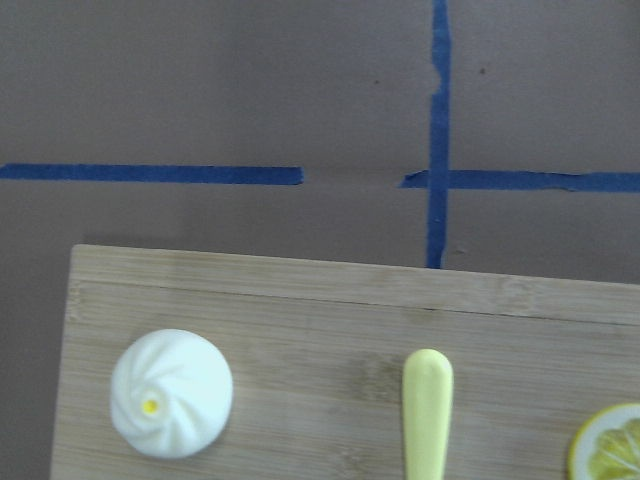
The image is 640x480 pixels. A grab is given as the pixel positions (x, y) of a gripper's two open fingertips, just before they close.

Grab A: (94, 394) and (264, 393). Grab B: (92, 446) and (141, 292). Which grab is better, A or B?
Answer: A

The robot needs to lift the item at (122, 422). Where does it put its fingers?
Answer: [[142, 315], [213, 468]]

